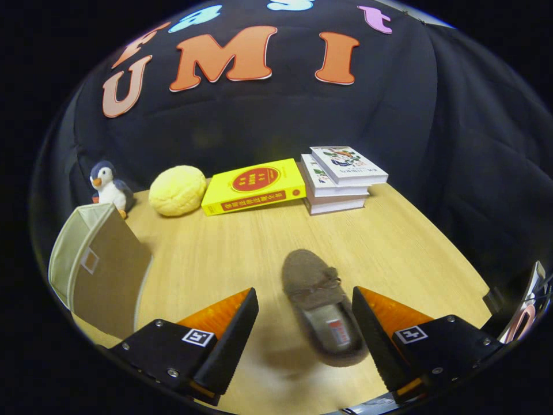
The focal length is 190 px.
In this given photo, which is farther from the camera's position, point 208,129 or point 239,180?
point 208,129

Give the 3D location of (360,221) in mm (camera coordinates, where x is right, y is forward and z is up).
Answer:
(194, 406, -35)

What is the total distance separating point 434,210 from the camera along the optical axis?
69.2 cm

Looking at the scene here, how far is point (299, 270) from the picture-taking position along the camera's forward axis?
248 millimetres

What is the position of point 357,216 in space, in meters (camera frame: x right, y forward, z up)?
(0.193, 0.422, -0.024)

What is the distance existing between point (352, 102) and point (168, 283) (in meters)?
0.849

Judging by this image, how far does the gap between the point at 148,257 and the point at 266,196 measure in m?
0.334

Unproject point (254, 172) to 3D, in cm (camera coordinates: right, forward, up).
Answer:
(-6.6, 54.8, 11.9)

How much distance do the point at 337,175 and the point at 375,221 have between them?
157mm

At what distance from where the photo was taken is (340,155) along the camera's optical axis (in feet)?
1.817

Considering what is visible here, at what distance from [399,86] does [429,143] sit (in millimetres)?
360

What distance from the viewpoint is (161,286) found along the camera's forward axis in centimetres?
29.1

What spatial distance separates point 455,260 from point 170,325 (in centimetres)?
46.5

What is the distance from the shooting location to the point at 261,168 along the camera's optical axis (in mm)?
560

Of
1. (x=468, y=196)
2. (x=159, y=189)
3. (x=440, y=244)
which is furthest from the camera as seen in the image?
(x=468, y=196)

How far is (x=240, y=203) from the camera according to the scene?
1.494ft

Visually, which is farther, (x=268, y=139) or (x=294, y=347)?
(x=268, y=139)

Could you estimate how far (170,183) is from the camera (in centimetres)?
41.8

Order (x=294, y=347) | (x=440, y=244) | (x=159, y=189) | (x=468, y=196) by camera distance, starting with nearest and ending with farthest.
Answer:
(x=294, y=347) < (x=440, y=244) < (x=159, y=189) < (x=468, y=196)

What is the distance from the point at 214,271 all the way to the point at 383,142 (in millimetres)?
835

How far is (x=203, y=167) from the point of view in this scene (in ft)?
2.266

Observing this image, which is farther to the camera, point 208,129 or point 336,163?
point 208,129

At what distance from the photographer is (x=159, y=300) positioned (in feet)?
0.872
